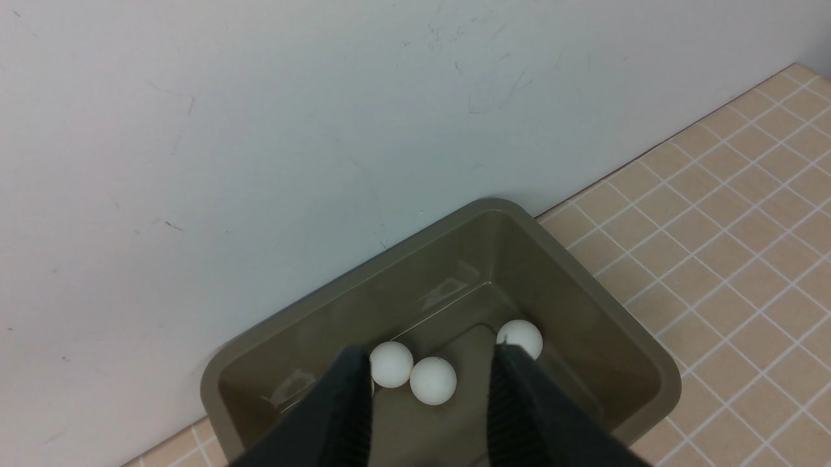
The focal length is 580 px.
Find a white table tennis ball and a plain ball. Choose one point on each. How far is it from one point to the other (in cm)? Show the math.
White table tennis ball: at (520, 335), depth ≈ 51.3 cm
Plain ball: at (391, 357), depth ≈ 50.4 cm
Offset in the image plane ≈ 11.5 cm
Depth offset = 51.3 − 50.4 = 0.9 cm
Total distance = √(offset in the image plane² + depth offset²) = √(11.5² + 0.9²) = 11.5 cm
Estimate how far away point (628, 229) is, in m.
0.612
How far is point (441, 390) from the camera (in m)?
0.488
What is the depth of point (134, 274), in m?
0.361
